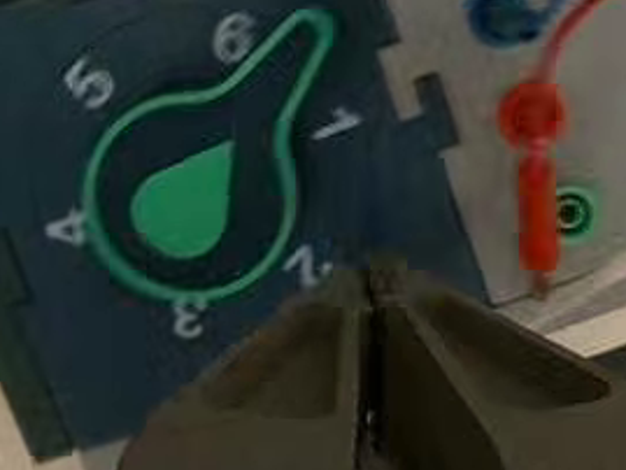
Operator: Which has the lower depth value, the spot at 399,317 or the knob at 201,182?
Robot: the spot at 399,317
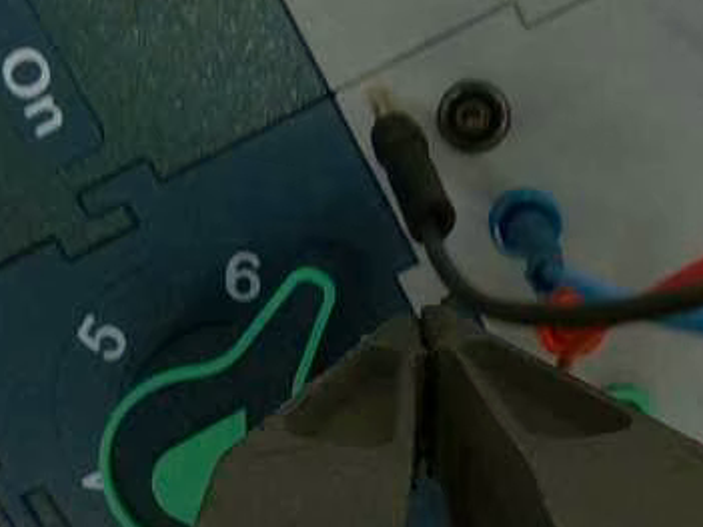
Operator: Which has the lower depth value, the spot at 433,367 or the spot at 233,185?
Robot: the spot at 433,367
